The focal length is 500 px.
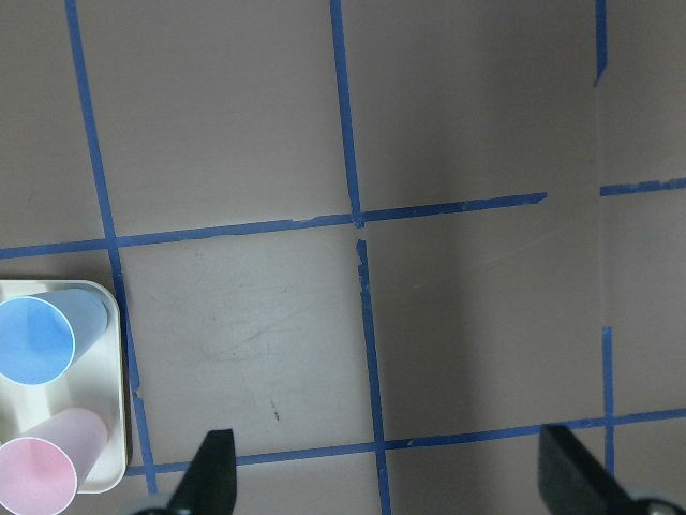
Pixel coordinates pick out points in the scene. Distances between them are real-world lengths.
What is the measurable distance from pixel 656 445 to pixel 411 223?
35.3cm

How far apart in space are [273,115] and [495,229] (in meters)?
0.239

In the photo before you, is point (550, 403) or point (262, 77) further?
point (550, 403)

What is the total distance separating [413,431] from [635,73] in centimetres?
41.1

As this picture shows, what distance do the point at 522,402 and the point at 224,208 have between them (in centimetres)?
35.9

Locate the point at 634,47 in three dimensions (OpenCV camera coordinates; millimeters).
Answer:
(270, -198, 464)

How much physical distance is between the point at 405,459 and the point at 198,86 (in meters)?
0.423

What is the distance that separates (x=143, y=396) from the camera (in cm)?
50.3

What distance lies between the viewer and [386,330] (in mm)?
498

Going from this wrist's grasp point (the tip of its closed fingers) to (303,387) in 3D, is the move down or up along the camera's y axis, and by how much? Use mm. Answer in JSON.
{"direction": "down", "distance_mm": 73}

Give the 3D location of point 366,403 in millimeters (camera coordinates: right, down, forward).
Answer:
(20, 148, 509)

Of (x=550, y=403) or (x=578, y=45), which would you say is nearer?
(x=578, y=45)

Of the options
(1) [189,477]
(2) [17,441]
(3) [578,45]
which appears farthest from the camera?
(3) [578,45]

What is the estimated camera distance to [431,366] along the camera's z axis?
505 mm

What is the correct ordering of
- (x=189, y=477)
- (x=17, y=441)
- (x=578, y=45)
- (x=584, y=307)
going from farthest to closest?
1. (x=584, y=307)
2. (x=578, y=45)
3. (x=17, y=441)
4. (x=189, y=477)

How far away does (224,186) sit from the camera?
18.69 inches

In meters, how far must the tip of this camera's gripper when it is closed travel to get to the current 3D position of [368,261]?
0.333

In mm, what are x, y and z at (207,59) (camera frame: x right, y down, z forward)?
(-128, -184, 458)

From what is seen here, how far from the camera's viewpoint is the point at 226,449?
13.5cm

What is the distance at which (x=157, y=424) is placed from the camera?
1.665 feet

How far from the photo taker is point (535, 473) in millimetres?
524

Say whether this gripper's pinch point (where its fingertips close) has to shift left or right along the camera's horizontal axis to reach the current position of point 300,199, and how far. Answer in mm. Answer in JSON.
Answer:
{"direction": "left", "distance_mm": 56}

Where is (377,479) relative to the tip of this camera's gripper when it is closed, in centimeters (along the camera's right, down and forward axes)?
(2.1, 17.3, 36.1)

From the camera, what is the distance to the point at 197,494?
0.112m

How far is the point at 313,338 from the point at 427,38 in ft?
1.003

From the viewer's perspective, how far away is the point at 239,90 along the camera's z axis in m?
0.462
